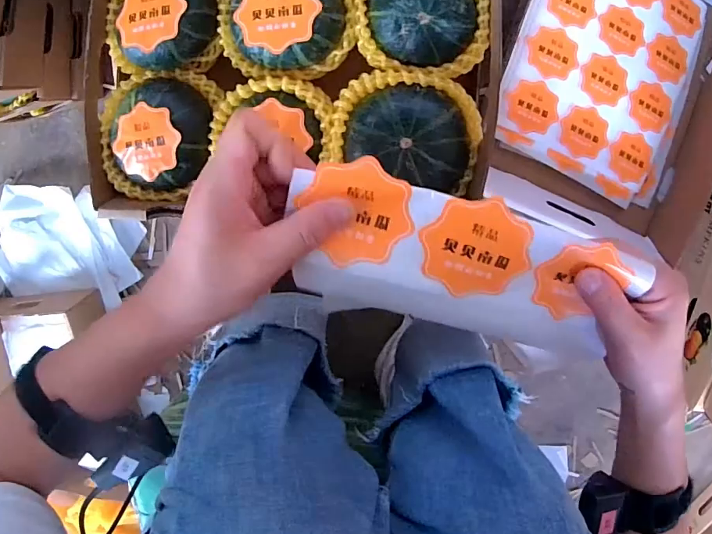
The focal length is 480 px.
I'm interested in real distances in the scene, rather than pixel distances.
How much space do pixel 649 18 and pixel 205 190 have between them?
1.680 feet

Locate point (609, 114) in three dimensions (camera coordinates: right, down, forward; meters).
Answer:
(0.283, -0.174, 0.466)

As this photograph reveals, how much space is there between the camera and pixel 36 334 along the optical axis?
1.946 ft

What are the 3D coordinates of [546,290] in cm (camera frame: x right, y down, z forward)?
(10.8, 1.3, 25.8)

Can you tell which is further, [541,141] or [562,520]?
[541,141]

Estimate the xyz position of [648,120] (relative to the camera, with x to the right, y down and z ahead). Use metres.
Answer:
(0.334, -0.172, 0.459)

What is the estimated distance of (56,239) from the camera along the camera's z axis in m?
0.588

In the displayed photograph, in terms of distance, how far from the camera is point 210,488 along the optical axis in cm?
19.4

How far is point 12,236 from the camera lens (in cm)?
59.5

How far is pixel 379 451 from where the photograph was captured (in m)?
0.379

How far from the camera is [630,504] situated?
27.0 centimetres

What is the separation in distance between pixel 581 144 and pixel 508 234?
0.320 m

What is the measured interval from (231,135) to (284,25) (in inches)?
5.23

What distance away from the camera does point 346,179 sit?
237 mm

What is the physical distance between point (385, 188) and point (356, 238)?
3.2 centimetres

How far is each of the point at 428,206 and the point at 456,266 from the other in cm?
3.7

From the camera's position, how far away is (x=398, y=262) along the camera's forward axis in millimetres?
259

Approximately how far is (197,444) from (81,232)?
0.468m

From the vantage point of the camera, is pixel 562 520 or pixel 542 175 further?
pixel 542 175

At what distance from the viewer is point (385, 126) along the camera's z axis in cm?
32.5
